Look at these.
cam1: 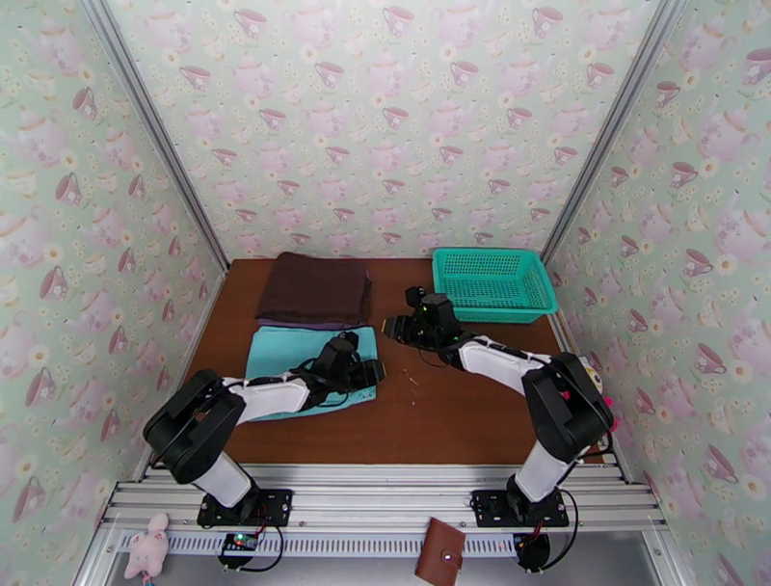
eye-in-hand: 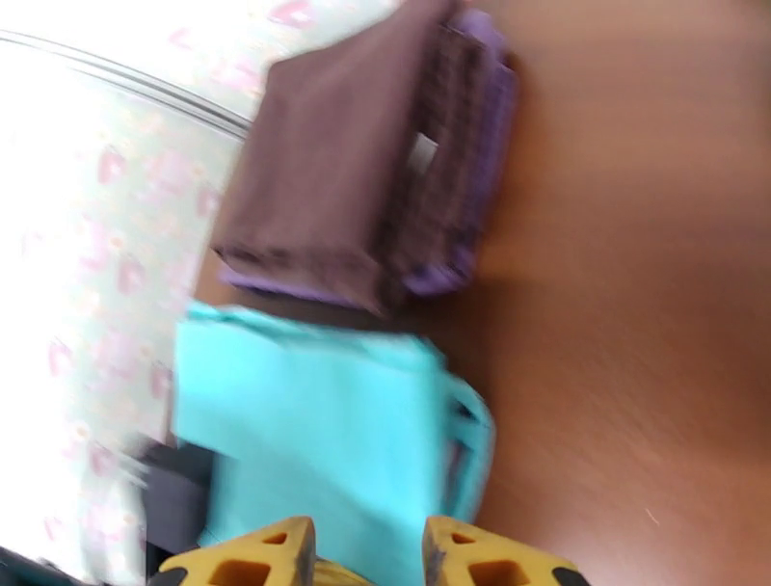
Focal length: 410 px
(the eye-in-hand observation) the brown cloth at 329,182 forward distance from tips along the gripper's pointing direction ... 8 in.
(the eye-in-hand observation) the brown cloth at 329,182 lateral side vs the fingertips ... Left.
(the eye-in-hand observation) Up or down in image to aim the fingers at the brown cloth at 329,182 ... Up.
